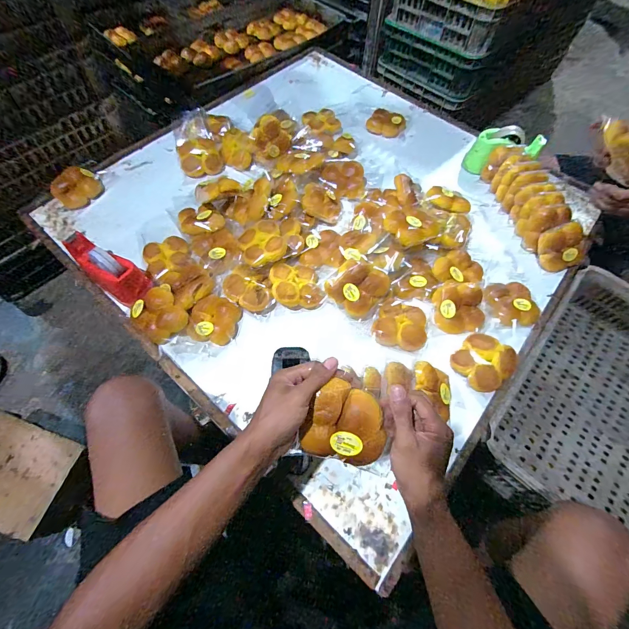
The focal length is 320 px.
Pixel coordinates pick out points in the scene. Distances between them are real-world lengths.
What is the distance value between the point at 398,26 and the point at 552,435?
139.8 cm

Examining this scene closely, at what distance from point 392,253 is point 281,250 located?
0.251 metres

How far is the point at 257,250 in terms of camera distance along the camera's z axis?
72.9 centimetres

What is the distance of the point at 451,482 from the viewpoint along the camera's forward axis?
57.5cm

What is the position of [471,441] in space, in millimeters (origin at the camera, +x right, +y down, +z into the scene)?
(301, 244, 623)

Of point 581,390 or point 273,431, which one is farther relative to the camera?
point 581,390

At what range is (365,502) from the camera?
0.560 meters

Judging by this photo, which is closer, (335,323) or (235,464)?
(235,464)

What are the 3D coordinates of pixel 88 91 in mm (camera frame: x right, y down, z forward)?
(-600, -592, 863)

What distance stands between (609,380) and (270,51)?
1517 mm

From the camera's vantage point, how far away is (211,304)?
0.710 meters

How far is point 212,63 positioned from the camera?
119.0cm

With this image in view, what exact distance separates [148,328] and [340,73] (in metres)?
1.130

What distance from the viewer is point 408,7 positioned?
3.640 ft

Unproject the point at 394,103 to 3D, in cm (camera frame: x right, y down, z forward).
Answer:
(26.9, -70.6, 109.0)

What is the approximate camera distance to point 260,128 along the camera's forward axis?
0.876 m

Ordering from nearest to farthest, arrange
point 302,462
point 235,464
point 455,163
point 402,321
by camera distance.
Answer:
point 235,464, point 302,462, point 402,321, point 455,163

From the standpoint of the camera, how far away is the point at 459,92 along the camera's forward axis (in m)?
1.155

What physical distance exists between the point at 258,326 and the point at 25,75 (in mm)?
765

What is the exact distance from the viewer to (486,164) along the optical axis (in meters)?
0.926

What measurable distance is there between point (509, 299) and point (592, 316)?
37.3cm

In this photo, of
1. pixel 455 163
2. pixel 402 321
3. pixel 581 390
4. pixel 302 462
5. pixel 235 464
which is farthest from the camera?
pixel 455 163
